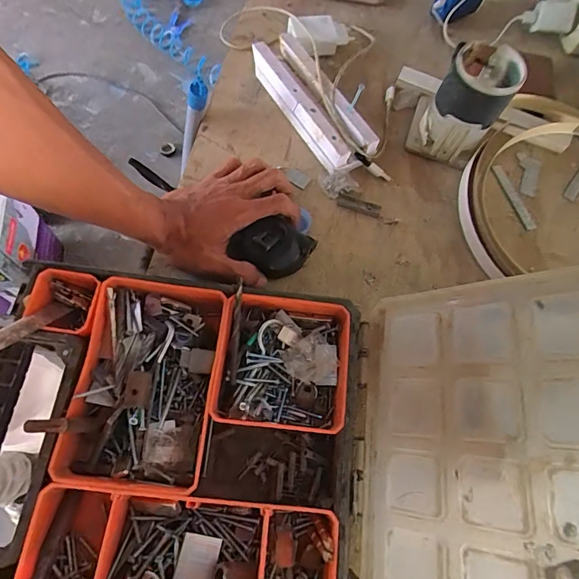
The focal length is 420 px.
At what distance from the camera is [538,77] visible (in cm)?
50.7

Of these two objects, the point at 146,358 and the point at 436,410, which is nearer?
the point at 436,410

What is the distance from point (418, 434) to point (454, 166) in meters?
0.31

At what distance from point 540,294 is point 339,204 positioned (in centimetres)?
23.4

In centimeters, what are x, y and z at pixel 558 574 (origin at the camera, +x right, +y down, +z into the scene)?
(15.5, 16.4, 24.1)

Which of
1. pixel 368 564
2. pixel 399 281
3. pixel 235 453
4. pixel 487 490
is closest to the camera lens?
pixel 487 490

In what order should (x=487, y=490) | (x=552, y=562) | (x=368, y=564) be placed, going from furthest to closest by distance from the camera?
1. (x=368, y=564)
2. (x=487, y=490)
3. (x=552, y=562)

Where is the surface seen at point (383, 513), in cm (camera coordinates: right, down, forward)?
(7.1, 17.0, 31.8)

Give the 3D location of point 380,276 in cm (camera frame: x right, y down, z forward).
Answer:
(9.5, -1.4, 43.7)

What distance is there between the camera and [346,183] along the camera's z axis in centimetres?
46.0

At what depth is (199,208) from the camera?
39.9 cm

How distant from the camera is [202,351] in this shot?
35.4cm

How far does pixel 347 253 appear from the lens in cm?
44.3

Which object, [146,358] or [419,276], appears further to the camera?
[419,276]

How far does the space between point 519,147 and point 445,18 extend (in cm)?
19.5

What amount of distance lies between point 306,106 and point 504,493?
40.7 cm

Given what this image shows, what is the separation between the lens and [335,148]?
0.45 m

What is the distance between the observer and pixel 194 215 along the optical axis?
1.297ft

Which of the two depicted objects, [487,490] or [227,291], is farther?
[227,291]

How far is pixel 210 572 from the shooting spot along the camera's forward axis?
305 millimetres

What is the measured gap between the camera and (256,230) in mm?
405

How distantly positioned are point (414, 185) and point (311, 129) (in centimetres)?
13.5
